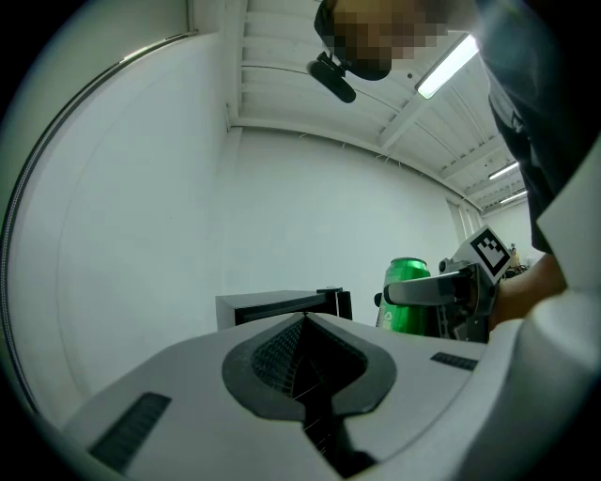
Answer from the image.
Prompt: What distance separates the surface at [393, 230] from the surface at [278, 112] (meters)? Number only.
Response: 1.98

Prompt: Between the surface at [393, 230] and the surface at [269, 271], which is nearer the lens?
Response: surface at [269, 271]

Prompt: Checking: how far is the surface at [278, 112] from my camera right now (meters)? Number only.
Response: 1.33

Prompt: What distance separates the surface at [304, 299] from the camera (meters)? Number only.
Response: 0.46

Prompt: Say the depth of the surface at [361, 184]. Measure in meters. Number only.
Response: 1.57

